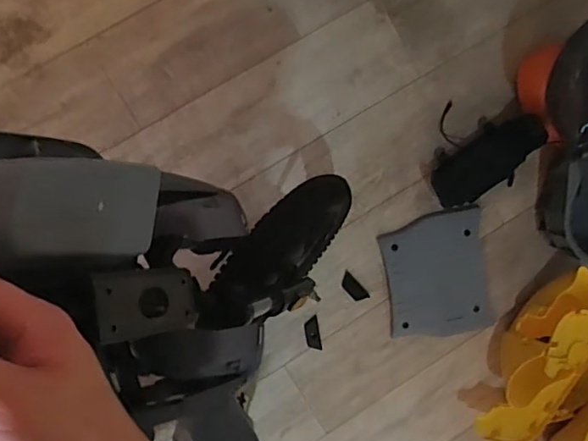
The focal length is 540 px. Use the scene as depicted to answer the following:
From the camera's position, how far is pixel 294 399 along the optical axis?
1.24 metres

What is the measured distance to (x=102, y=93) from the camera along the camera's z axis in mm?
1086

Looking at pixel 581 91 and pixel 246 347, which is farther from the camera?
pixel 581 91

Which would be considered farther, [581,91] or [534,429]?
[534,429]

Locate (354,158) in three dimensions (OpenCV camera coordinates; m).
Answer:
(0.133, -0.135, 1.175)

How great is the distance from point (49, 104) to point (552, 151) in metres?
1.04

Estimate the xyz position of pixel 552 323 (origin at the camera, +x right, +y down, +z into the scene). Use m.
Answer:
(0.595, 0.238, 1.226)

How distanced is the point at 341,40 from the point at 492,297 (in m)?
0.70

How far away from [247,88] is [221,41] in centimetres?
10.5

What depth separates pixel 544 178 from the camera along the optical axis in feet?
3.88

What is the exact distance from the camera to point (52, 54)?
3.461ft

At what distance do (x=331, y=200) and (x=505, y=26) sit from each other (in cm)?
57.9

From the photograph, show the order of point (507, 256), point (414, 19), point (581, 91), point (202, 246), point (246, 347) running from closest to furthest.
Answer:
1. point (246, 347)
2. point (202, 246)
3. point (581, 91)
4. point (414, 19)
5. point (507, 256)

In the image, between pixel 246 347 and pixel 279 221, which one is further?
pixel 279 221

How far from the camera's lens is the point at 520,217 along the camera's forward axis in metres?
1.23

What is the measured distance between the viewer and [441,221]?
47.97 inches

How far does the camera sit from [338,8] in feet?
3.73

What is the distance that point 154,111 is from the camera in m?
1.10

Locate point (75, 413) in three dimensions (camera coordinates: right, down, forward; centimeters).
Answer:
(-9.8, 8.7, 23.8)

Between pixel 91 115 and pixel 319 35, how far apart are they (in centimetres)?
49.9

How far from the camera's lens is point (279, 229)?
868 mm

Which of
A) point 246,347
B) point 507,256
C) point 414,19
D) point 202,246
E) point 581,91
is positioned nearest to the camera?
point 246,347

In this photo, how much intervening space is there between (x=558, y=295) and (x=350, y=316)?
1.563ft
